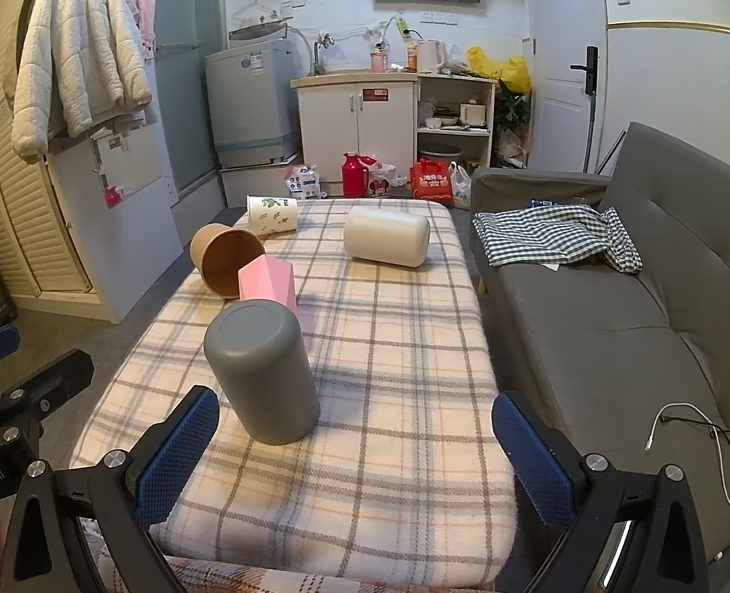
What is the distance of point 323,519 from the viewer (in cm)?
18.8

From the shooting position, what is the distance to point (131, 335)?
1073mm

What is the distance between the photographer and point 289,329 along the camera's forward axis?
0.21 metres

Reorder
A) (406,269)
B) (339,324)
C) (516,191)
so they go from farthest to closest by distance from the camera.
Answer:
1. (516,191)
2. (406,269)
3. (339,324)

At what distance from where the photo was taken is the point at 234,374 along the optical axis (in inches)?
7.51

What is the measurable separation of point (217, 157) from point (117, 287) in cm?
122.1

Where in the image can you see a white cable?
[719, 450]

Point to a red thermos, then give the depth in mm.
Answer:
(352,168), 1637 mm

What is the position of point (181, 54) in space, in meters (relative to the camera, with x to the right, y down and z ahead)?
(-1.051, -1.410, 1.289)

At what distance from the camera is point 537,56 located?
4.767 feet

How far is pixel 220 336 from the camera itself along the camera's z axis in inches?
7.88

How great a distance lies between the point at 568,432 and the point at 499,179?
86.6cm

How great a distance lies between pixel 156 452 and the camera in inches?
2.52

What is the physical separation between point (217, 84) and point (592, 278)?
83.57 inches

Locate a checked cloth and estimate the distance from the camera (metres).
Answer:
(554,236), 0.839 metres

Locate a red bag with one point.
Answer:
[432, 180]

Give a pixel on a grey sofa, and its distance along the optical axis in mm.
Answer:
[624, 321], 606 mm

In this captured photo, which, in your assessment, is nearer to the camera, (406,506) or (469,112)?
(406,506)

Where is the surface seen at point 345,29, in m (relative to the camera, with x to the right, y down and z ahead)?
(-0.120, -1.832, 1.700)

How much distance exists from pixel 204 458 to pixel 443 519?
0.630 ft

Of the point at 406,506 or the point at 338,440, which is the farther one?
the point at 338,440

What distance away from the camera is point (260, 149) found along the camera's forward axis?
72.09 inches
